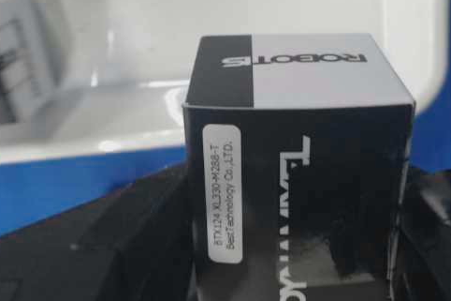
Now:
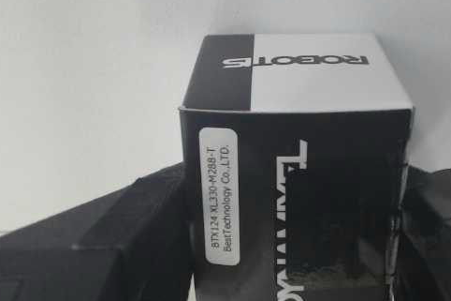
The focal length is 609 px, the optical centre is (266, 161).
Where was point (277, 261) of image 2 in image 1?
moved
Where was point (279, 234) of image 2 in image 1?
moved
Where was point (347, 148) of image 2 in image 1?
moved
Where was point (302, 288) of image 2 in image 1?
moved
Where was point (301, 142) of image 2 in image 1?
moved
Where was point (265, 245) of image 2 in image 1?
moved
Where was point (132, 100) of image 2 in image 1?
out of view
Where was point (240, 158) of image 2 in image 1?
moved
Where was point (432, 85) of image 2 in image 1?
out of view
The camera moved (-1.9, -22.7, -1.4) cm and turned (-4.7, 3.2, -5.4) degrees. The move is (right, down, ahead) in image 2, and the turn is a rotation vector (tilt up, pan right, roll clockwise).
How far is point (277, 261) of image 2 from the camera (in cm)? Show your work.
Match in image 1: it moved, so can't triangulate
Estimated depth ≈ 13.6 cm
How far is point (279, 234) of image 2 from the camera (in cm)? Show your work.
Match in image 1: it moved, so can't triangulate
Estimated depth ≈ 13.2 cm
